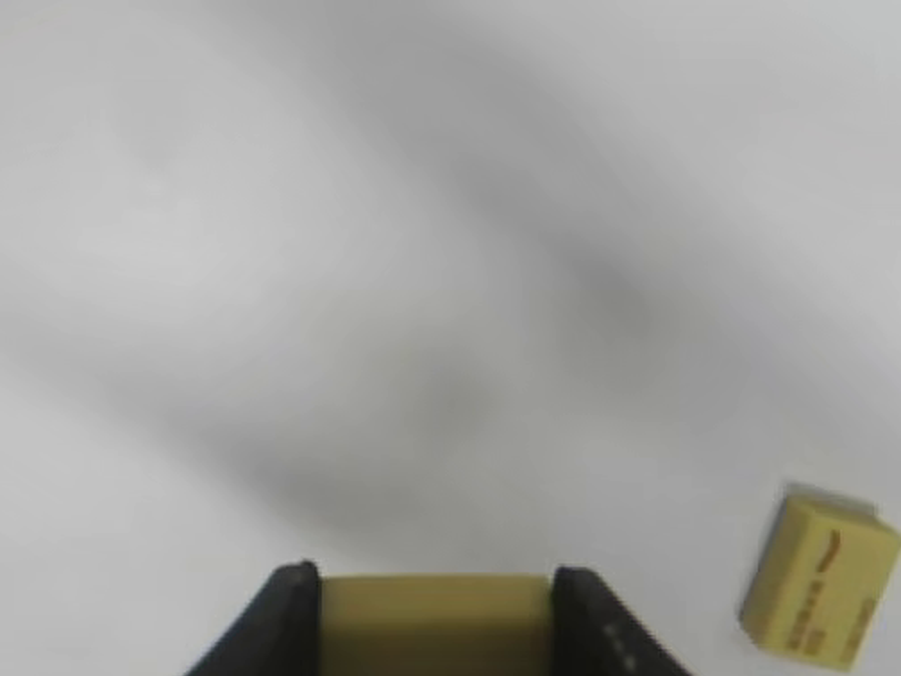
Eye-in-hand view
Of the two, the loose eraser seen at (x=817, y=576) and the yellow eraser seen at (x=433, y=667), the one nearest the camera is the yellow eraser.
Measured end to end, the loose eraser seen at (x=817, y=576) is approximately 1.4 inches.
